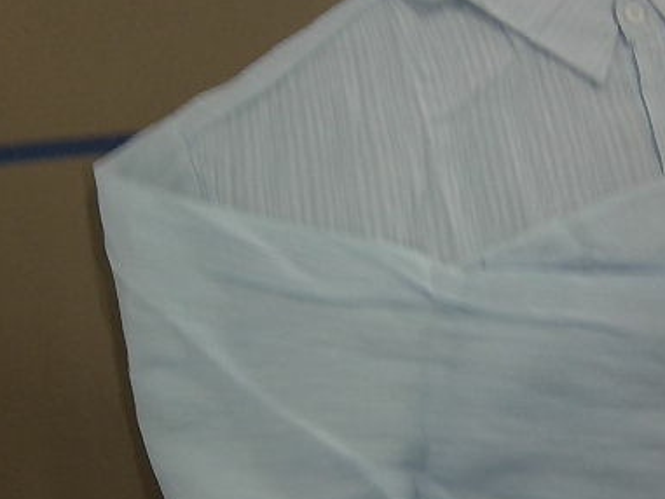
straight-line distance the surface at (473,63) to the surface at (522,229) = 9.3 cm.
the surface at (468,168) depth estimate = 40.6 cm.
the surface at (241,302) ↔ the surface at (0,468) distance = 12.9 cm.
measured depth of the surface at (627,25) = 43.8 cm.
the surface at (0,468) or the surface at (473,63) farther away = The surface at (473,63).
